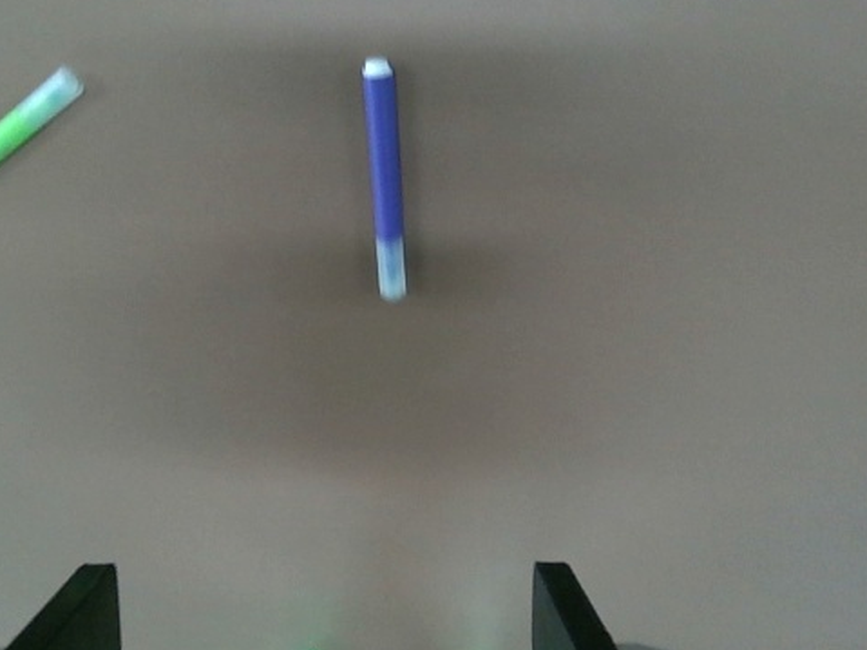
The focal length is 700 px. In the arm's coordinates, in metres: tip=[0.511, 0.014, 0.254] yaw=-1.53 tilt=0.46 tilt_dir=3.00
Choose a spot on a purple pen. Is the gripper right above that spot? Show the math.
Purple pen: at (379, 89)
Spot straight below the gripper: (389, 186)
Offset right in the picture ≈ -0.006 m
Offset up in the picture ≈ 0.052 m
Picture right, in the arm's axes = (cos(yaw), sin(yaw)) = (cos(-1.53), sin(-1.53)) = (0.041, -0.999)
Picture up, in the arm's axes = (-sin(yaw), cos(yaw)) = (0.999, 0.041)
Move = offset right · picture right + offset up · picture up = -0.006 · (0.041, -0.999) + 0.052 · (0.999, 0.041) = (0.052, 0.008) m
Goal = tip + move = (0.511, 0.014) + (0.052, 0.008) = (0.563, 0.022) m
Distance to move = √(0.052² + 0.008²) = 0.053 m
Lined up (within 0.02 m)? 0.053 ≥ 0.02, so no
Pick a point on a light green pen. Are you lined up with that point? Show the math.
Light green pen: at (62, 87)
Spot straight below the gripper: (389, 186)
Offset right in the picture ≈ -0.176 m
Offset up in the picture ≈ 0.053 m
Picture right, in the arm's axes = (cos(yaw), sin(yaw)) = (cos(-1.53), sin(-1.53)) = (0.041, -0.999)
Picture up, in the arm's axes = (-sin(yaw), cos(yaw)) = (0.999, 0.041)
Move = offset right · picture right + offset up · picture up = -0.176 · (0.041, -0.999) + 0.053 · (0.999, 0.041) = (0.046, 0.178) m
Goal = tip + move = (0.511, 0.014) + (0.046, 0.178) = (0.557, 0.192) m
Distance to move = √(0.046² + 0.178²) = 0.184 m
Lined up (within 0.02 m)? 0.184 ≥ 0.02, so no
